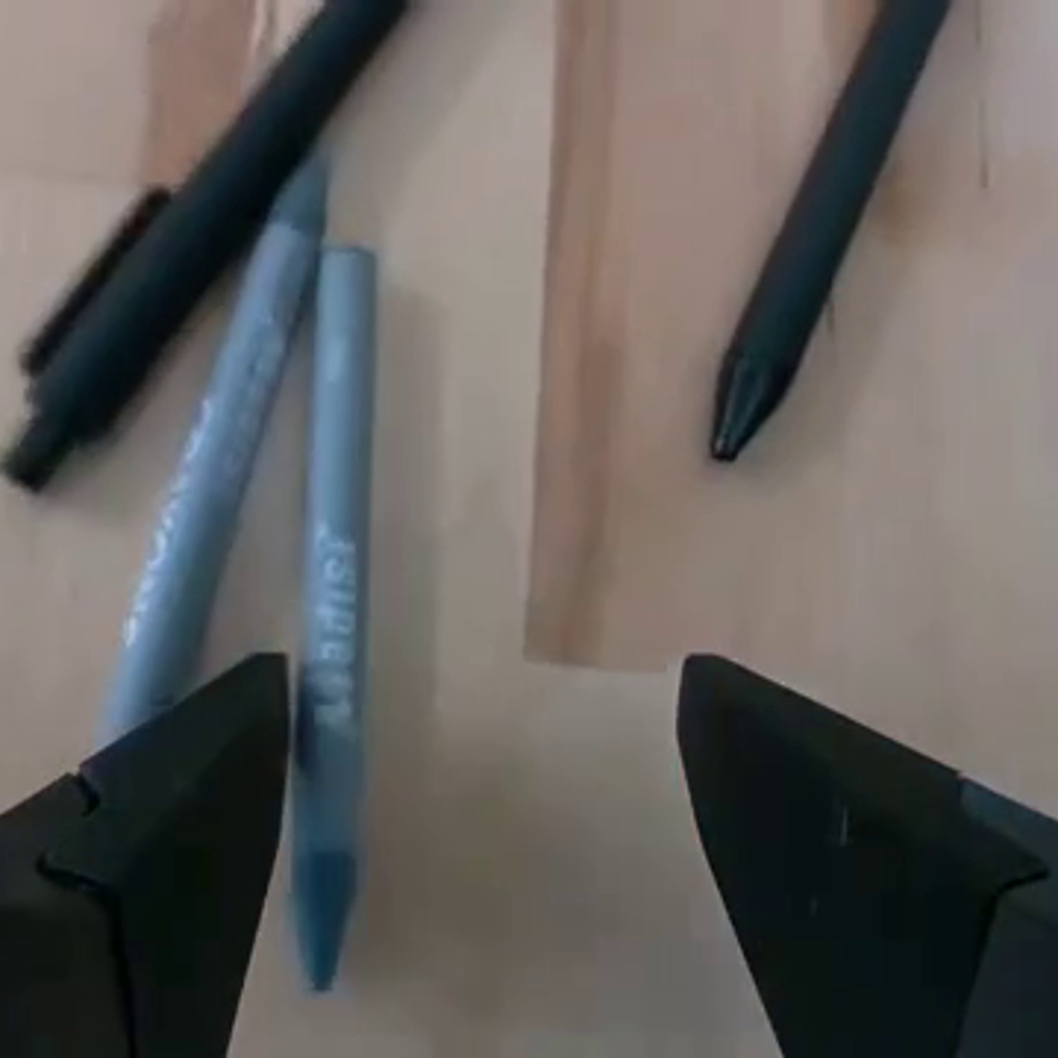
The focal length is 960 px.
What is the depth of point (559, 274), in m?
0.14
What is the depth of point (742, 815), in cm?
9.1
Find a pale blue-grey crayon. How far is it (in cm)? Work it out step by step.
Pixel: (327, 794)
Edge pixels: (322, 989), (345, 248)
Span in the image = √((345 − 322)² + (989 − 248)²) = 741 px
Physical span ≈ 9.1 cm
Distance = focal length × physical span ÷ span in the image = 960 × 9.1 ÷ 741 = 11.8 cm
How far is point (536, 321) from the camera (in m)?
0.13
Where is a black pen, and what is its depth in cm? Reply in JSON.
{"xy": [792, 295], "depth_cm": 13.4}
